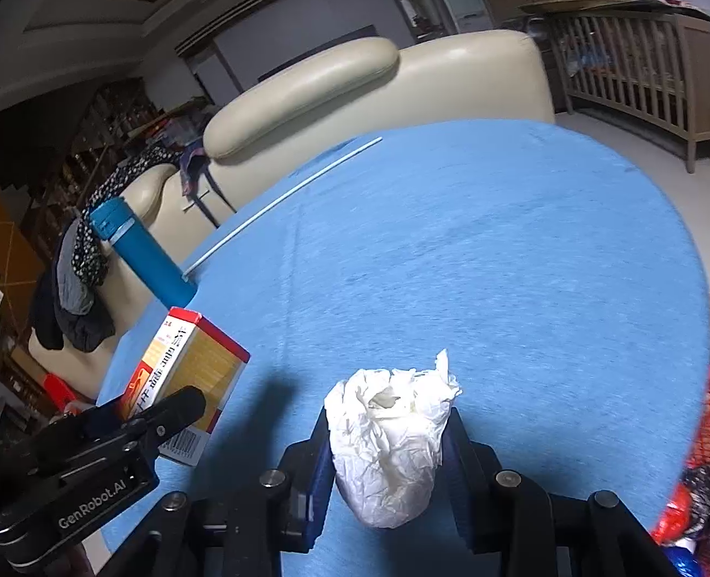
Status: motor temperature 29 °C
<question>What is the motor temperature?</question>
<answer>The motor temperature is 29 °C.</answer>
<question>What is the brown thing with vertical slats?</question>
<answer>It looks like a wooden crib.</answer>
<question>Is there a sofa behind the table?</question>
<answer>Yes, there is.</answer>
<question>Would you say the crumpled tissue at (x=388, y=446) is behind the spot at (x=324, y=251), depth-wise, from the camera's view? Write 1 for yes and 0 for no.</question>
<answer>0</answer>
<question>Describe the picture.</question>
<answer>Black grippers hold a crumpled white tissue and a small box over a blue-covered table, with a cream sofa and a slatted wooden crib in the room behind.</answer>
